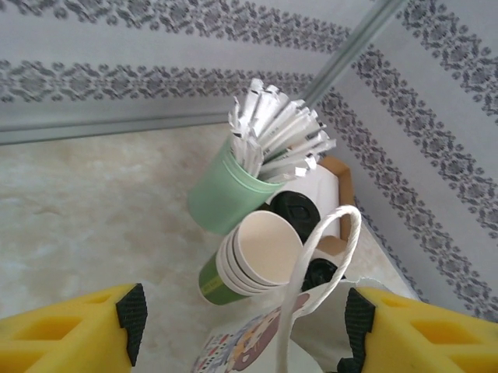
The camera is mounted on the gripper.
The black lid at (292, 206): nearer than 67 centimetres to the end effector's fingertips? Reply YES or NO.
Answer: YES
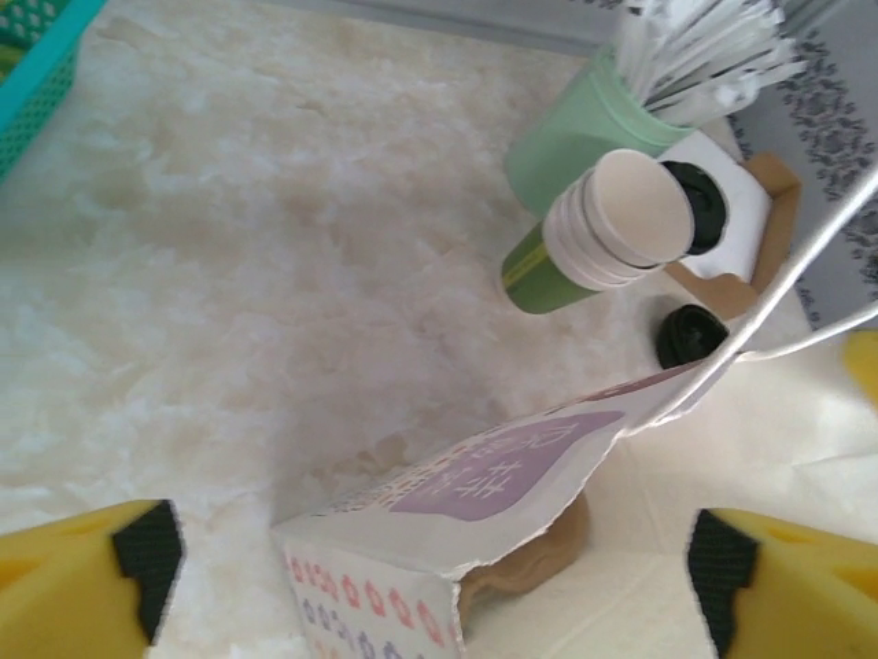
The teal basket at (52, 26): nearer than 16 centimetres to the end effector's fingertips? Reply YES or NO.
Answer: NO
